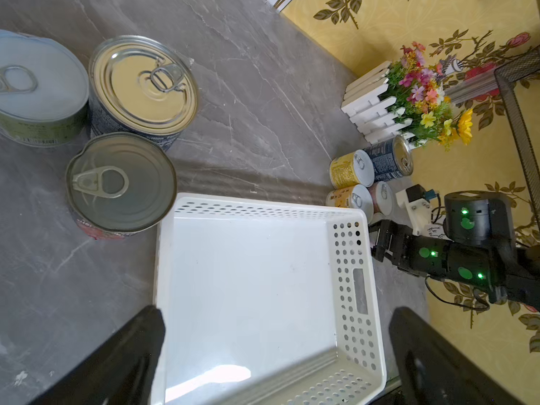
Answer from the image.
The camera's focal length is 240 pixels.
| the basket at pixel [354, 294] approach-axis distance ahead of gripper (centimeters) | 23.0 |
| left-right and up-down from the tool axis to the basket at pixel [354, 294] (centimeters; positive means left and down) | (-14.3, 26.3) |
